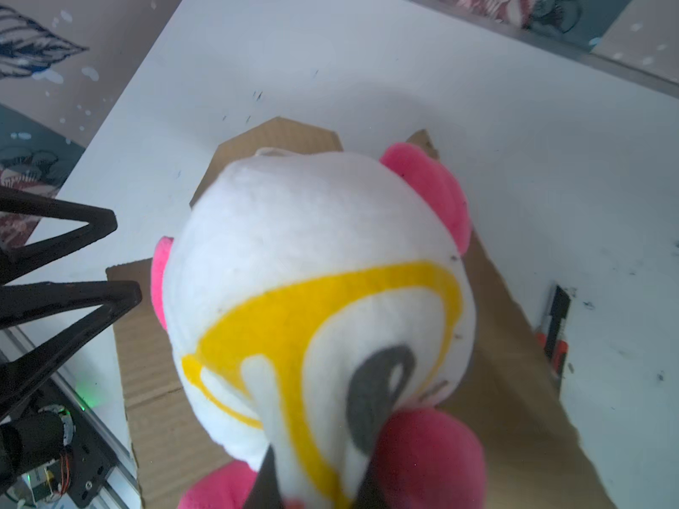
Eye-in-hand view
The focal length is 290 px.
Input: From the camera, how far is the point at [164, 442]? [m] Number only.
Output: 0.18
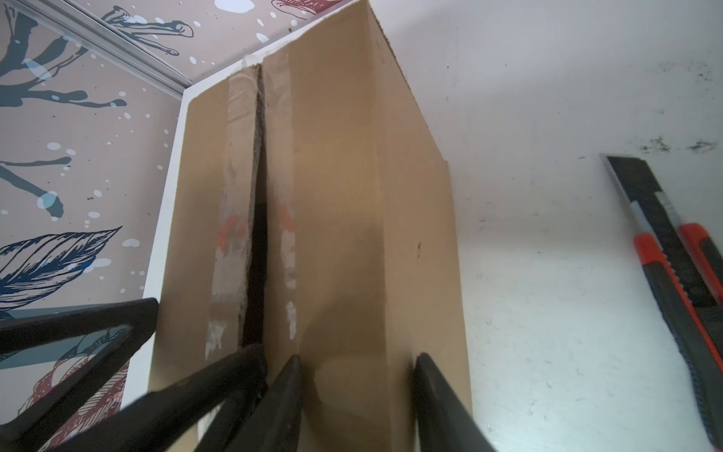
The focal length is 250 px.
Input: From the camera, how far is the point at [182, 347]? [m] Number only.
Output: 0.12
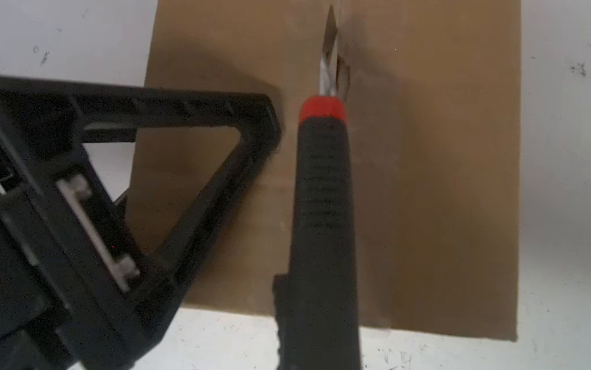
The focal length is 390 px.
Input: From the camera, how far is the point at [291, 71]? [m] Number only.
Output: 0.14
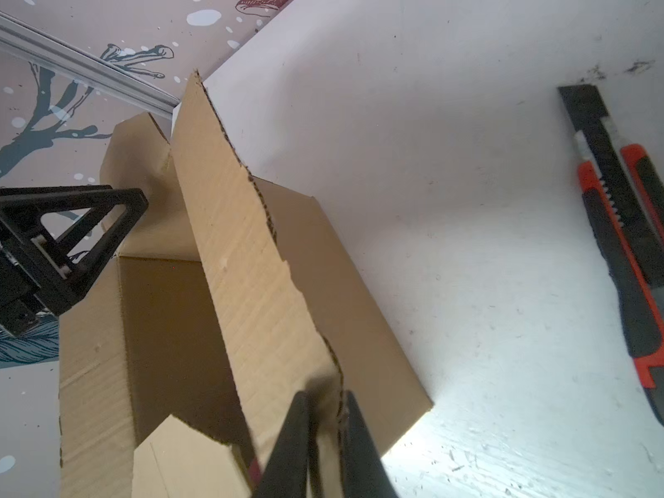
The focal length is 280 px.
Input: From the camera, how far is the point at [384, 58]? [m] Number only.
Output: 0.29
